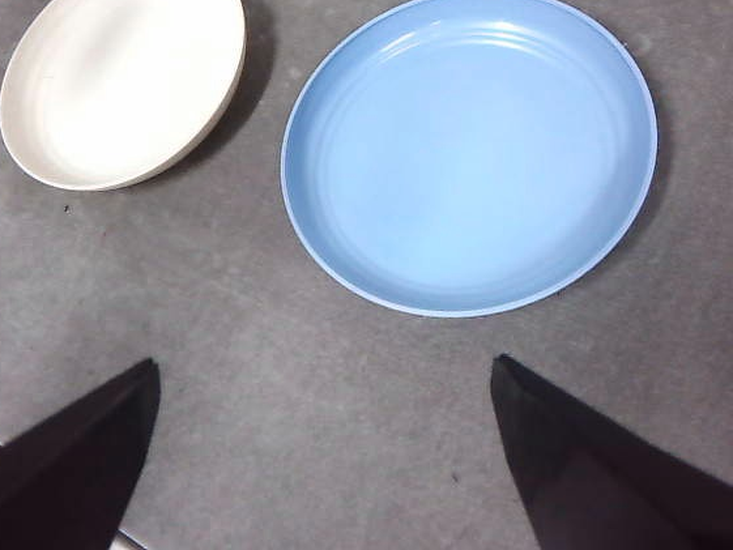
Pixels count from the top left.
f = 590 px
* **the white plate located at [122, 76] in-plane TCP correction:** left: 15.1cm; up: 2.3cm
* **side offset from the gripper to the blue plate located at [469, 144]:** right: 8.4cm
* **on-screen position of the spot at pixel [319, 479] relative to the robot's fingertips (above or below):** below
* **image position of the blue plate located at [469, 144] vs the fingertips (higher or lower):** higher
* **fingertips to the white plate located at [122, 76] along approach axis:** 34.7cm
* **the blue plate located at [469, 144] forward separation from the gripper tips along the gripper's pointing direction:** 23.5cm
